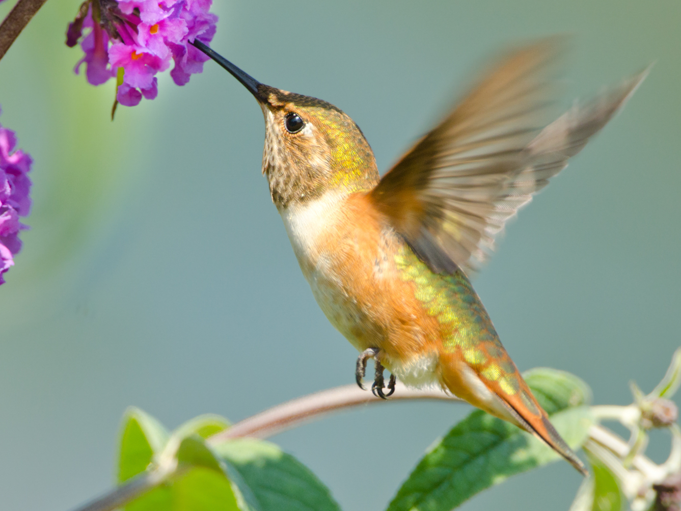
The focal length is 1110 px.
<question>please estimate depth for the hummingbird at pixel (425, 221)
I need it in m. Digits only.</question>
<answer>0.165</answer>
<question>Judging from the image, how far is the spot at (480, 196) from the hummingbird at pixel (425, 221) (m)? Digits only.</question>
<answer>0.013</answer>
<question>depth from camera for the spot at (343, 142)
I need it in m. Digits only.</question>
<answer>0.173</answer>
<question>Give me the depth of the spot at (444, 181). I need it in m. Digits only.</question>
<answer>0.155</answer>
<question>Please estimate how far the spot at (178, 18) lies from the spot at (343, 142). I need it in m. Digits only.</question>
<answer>0.040</answer>
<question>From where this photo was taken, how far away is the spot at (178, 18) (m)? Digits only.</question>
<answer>0.143</answer>
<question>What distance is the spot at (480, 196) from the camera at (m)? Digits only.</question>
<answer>0.154</answer>
